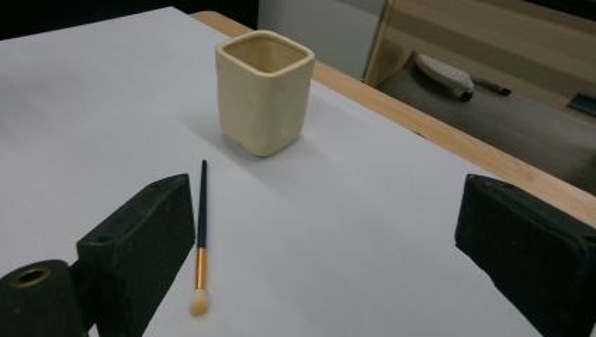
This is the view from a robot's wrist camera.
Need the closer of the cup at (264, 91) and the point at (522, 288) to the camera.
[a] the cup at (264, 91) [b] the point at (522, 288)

b

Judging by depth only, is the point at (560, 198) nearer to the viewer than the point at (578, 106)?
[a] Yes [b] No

a

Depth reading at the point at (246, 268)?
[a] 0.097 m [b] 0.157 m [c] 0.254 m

c

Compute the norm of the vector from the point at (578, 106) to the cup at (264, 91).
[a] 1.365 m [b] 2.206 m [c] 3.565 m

a

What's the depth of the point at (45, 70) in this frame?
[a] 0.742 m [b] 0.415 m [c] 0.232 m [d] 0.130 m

b

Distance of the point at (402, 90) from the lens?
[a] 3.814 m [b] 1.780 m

b

